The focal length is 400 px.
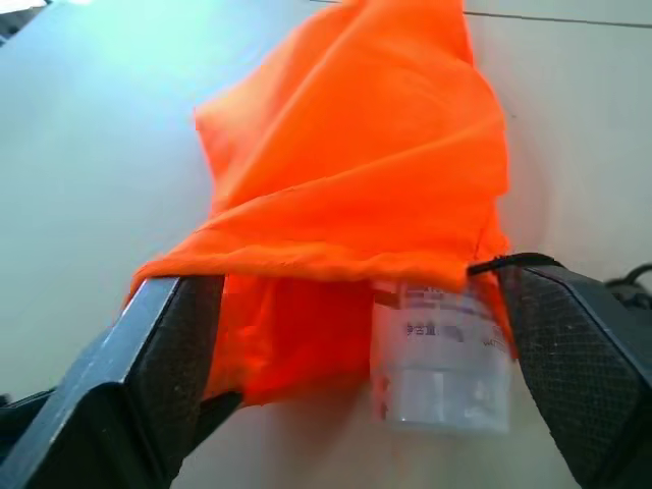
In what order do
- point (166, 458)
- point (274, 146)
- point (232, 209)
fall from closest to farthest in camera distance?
point (166, 458), point (232, 209), point (274, 146)

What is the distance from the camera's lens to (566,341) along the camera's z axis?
0.072m

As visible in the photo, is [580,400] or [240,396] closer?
[580,400]

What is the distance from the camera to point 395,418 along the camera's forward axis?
0.103 metres

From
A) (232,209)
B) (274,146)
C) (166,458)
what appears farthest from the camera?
(274,146)

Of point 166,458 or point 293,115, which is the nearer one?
point 166,458

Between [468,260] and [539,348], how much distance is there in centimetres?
2.8

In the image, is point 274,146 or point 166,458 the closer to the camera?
point 166,458

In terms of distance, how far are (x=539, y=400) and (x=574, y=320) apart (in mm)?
19

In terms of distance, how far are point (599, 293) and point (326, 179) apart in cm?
6.5

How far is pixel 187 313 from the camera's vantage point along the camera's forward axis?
0.072 metres

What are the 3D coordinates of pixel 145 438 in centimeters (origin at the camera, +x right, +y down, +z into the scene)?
(-2.7, 2.9, 6.0)

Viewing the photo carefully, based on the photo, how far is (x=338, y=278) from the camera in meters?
0.087

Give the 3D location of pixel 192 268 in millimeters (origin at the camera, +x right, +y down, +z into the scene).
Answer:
(-25, 5, 78)

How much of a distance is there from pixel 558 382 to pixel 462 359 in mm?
31

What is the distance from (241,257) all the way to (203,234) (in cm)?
1.2

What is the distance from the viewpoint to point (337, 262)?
3.42 inches

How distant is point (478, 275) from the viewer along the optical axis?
10.0 centimetres

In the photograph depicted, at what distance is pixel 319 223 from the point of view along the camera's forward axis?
0.324 feet

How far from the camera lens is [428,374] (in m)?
0.104

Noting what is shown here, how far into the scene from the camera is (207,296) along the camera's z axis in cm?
8.0

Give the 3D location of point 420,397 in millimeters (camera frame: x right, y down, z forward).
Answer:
(25, 40, 103)

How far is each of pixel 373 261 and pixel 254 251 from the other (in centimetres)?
2.7
